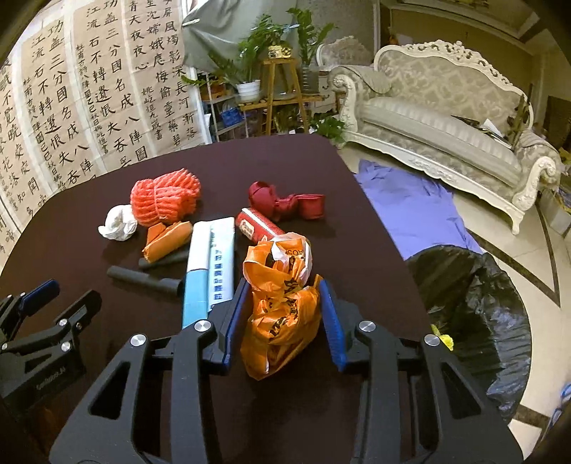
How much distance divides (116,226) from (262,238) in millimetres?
165

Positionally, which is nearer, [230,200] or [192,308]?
[192,308]

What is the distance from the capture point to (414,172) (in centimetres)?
138.0

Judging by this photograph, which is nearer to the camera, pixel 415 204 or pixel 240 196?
pixel 240 196

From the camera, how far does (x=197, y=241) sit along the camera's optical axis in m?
0.166

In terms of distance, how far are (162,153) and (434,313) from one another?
1294mm

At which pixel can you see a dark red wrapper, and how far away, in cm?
[286, 203], 19.1 cm

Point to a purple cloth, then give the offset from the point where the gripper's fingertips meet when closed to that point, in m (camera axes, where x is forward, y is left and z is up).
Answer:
(410, 203), offset (1.020, -0.734, 0.195)

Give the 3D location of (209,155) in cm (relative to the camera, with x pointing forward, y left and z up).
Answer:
(33.5, 12.8, 12.5)

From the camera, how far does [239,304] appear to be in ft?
0.296

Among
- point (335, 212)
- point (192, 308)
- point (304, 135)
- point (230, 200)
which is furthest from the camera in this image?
point (304, 135)

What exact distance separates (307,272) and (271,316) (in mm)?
29

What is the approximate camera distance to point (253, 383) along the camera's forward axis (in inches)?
4.25

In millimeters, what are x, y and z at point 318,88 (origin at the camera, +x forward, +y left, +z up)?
(1244, -215, 954)

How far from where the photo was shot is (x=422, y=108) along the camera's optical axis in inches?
45.22

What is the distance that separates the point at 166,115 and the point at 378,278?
4.000 ft

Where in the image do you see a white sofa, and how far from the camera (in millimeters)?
(446, 118), 1055 millimeters

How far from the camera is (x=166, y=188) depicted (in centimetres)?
19.2

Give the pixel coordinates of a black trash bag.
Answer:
(475, 314)

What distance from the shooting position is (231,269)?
0.156 m

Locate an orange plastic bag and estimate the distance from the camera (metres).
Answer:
(282, 314), 0.096 metres

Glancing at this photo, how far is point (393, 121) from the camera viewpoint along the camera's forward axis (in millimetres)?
1229

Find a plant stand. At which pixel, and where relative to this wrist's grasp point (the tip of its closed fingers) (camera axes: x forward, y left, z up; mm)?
(282,89), offset (1136, 28, 984)
